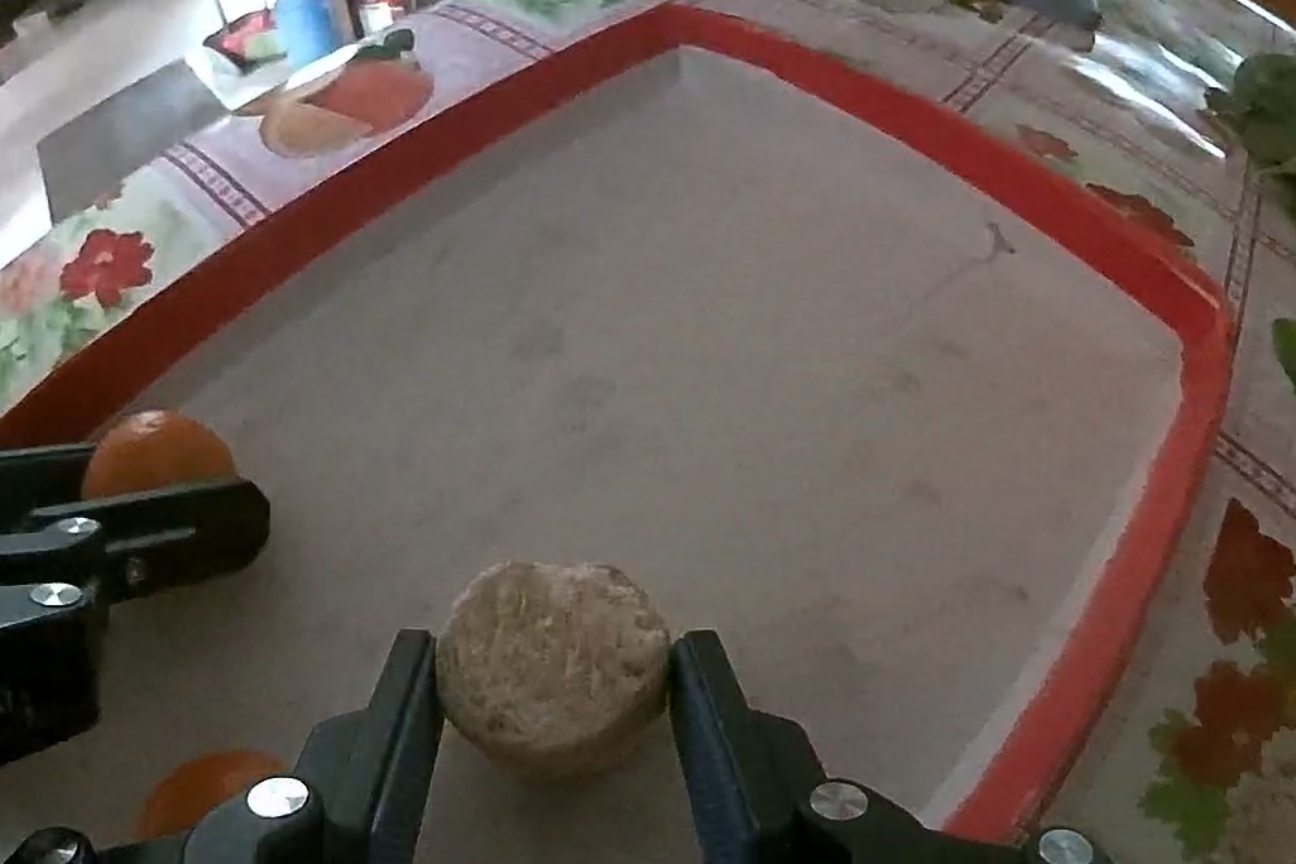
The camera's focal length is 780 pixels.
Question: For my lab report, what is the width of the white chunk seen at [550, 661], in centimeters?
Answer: 3.4 centimeters

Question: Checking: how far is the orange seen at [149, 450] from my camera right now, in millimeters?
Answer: 142 millimeters

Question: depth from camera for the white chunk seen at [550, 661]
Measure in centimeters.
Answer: 10.9 centimeters

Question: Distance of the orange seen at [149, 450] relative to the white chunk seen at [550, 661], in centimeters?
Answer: 9.2 centimeters

